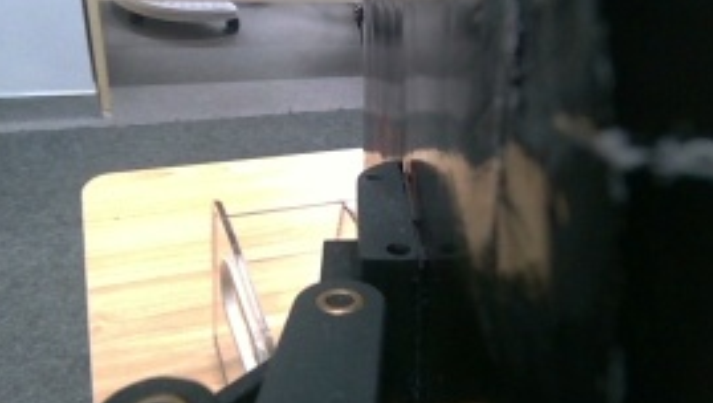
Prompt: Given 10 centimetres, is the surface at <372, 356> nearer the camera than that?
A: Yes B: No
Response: A

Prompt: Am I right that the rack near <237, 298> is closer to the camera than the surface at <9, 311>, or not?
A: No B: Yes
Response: B

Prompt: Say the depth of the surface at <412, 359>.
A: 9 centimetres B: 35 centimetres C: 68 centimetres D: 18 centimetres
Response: A

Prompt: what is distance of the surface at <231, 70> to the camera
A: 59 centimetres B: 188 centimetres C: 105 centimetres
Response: B

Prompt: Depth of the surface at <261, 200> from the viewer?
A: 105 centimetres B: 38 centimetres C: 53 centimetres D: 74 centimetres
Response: C

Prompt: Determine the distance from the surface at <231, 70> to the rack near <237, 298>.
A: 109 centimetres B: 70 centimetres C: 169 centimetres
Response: C

